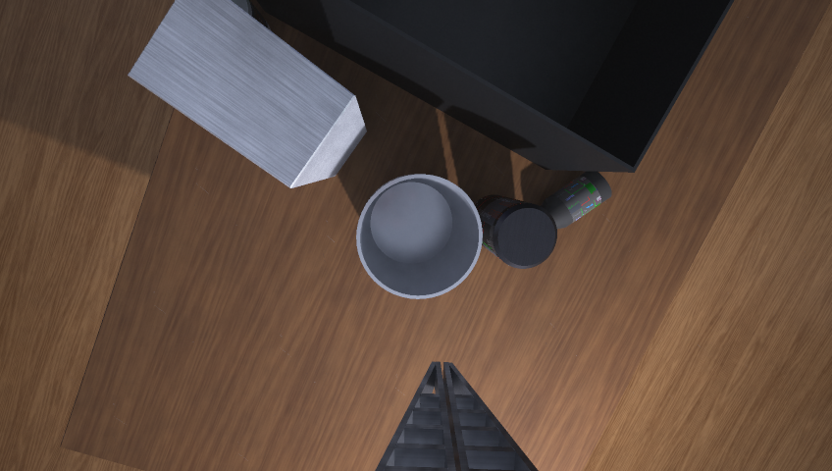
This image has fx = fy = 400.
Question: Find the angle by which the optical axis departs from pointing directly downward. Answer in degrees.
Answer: 11

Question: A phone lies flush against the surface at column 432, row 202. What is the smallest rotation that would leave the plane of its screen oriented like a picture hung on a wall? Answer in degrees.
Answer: 90

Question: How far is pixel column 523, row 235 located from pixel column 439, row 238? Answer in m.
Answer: 0.136

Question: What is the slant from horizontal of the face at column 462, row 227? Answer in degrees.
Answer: 84

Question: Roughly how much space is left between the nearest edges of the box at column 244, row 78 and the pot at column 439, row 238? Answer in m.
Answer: 0.046

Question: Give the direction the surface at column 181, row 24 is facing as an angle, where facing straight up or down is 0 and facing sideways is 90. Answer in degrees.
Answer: 0

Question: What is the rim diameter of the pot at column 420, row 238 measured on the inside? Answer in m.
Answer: 0.119

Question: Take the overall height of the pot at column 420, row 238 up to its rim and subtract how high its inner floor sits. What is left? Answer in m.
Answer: 0.102

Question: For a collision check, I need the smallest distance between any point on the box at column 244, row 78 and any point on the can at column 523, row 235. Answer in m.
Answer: 0.158

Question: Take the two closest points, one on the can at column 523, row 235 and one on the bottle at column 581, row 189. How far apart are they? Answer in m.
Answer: 0.008

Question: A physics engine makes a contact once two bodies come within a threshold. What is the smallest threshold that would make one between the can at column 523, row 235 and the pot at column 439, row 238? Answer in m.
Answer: 0.007

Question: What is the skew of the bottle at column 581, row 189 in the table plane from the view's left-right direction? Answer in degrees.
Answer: 34

